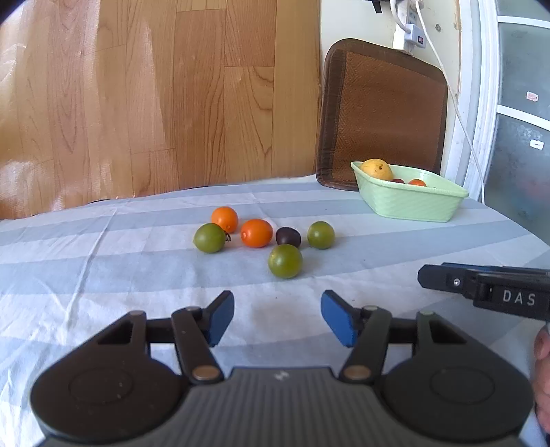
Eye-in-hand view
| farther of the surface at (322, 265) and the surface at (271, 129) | surface at (271, 129) |
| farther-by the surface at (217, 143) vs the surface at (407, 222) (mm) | 106 |
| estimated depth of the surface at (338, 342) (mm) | 159 |
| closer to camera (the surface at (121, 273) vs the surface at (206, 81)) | surface at (121, 273) |
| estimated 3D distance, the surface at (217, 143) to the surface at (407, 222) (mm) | 349 |
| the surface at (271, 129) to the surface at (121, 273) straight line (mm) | 366 |
